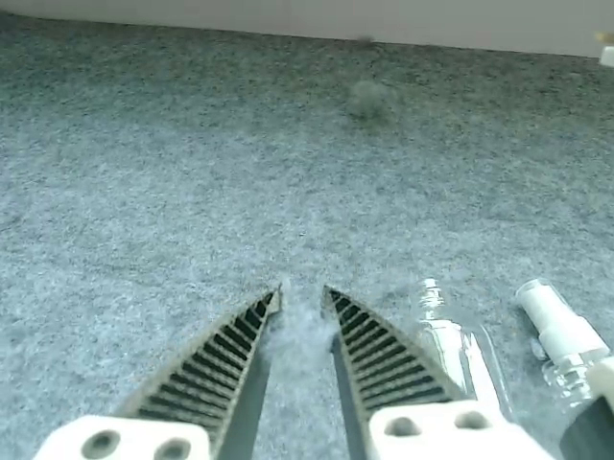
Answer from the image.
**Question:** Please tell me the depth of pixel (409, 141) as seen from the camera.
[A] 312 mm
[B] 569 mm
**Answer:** A

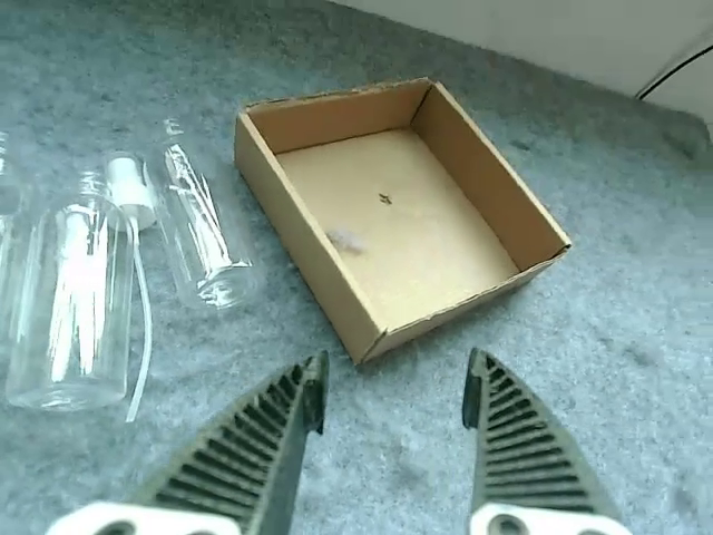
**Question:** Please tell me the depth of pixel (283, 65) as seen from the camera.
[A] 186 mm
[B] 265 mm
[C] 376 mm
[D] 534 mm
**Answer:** C

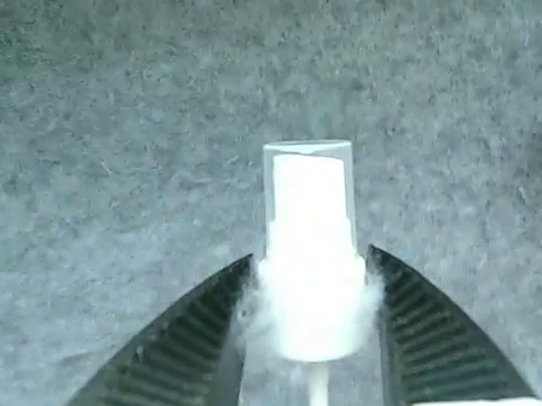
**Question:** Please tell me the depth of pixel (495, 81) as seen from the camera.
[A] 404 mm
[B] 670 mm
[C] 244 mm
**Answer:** C

